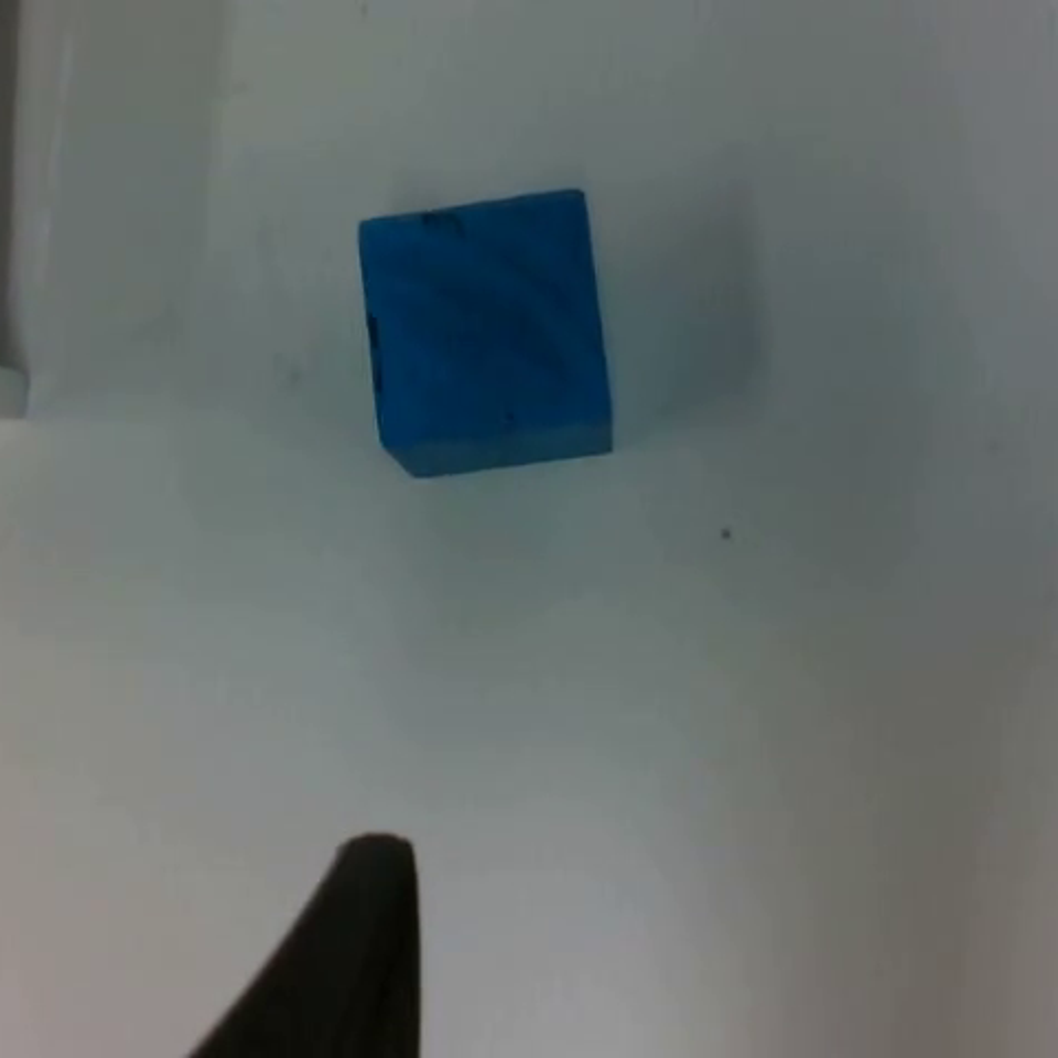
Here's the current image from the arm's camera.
Query: Is the block seen at (490, 380)'s width bigger than 10 cm?
Result: No
Query: Give the depth of the block seen at (490, 380) relative to the camera. Answer in cm.
Result: 28.4 cm
